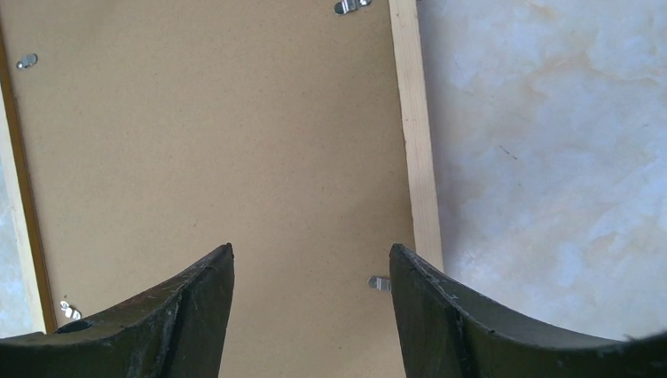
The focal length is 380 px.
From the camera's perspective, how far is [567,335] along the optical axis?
0.07 meters

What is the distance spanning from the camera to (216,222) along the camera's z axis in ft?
0.88

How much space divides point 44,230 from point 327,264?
245 millimetres

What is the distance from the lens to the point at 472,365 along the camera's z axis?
7.0 cm

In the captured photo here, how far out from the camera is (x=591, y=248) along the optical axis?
220 millimetres

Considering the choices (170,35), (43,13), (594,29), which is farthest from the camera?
(43,13)

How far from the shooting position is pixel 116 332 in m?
0.07

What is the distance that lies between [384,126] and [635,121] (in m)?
0.13

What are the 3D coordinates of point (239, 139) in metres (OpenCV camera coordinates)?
(-0.063, -0.033, 0.258)

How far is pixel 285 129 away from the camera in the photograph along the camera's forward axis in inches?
9.85

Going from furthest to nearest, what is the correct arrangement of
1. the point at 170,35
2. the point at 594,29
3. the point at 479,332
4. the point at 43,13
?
the point at 43,13
the point at 170,35
the point at 594,29
the point at 479,332

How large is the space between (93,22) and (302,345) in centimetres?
28.0

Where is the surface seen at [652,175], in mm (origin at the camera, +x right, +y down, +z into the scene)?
(172, -7, 210)

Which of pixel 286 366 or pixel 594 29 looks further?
pixel 286 366

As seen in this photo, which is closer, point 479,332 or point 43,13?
point 479,332

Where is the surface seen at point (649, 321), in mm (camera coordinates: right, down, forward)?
(177, 74, 215)

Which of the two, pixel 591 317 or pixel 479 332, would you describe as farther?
pixel 591 317

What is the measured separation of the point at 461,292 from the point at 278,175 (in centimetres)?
17.5

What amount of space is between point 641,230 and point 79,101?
383mm

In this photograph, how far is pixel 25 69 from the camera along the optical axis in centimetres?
29.8

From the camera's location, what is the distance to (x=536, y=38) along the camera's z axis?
219 millimetres

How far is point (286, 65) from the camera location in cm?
24.7

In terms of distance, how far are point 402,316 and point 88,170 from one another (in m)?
0.28
